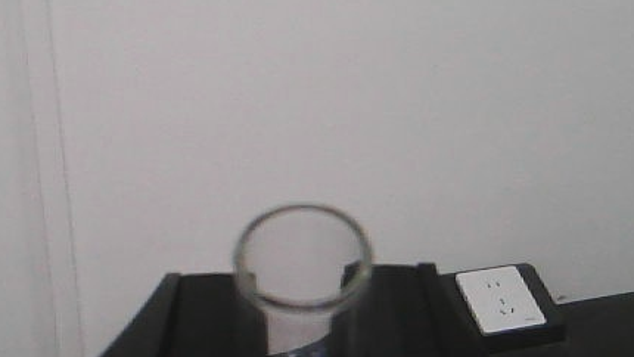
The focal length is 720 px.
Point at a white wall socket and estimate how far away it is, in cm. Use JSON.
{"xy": [497, 295], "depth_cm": 89.6}
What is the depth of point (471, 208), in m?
0.917
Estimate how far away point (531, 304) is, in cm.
89.3
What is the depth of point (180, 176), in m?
0.800
